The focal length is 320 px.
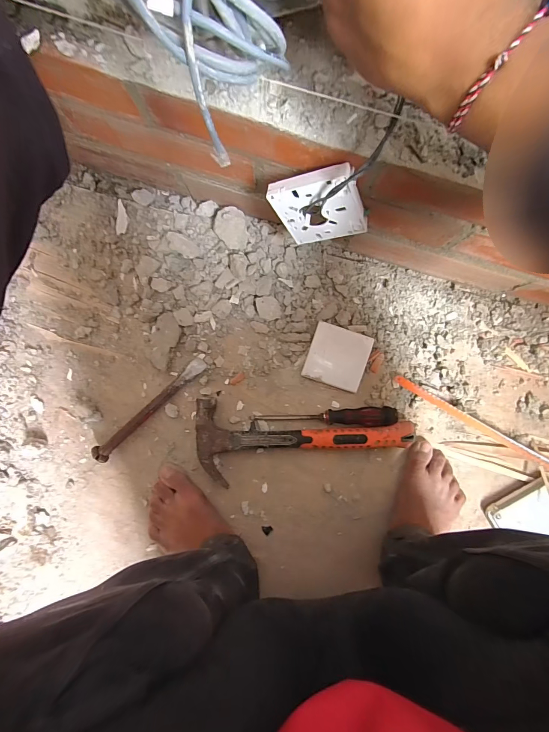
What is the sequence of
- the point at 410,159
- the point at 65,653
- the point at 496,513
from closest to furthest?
1. the point at 65,653
2. the point at 410,159
3. the point at 496,513

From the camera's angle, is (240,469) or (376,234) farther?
(240,469)

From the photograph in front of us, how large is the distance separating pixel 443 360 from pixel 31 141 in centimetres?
50.0

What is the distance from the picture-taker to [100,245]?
0.48m

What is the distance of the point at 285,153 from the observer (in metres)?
0.32

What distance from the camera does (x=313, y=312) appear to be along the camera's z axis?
1.573 ft

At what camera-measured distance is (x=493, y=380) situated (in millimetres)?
484

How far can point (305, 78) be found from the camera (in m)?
0.27

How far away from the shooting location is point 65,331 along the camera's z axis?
1.590ft

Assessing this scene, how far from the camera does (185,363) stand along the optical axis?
48.6cm

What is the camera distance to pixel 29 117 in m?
0.13

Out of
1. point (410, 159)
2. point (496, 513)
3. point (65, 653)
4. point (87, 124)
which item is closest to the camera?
point (65, 653)

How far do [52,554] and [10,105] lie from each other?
1.895ft

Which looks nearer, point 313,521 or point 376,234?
point 376,234

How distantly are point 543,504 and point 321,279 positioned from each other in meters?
0.45

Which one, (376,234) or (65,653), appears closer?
(65,653)

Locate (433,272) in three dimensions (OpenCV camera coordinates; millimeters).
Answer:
(231, -136, 471)

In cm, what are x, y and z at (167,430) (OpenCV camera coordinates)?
(-16.1, 9.7, 48.7)

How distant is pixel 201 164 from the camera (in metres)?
0.39

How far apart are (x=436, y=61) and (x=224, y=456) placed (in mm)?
464

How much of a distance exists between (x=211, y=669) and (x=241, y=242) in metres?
0.45

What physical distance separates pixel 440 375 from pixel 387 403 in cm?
8.8

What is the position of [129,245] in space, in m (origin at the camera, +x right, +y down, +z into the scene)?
(-0.214, -0.180, 0.482)
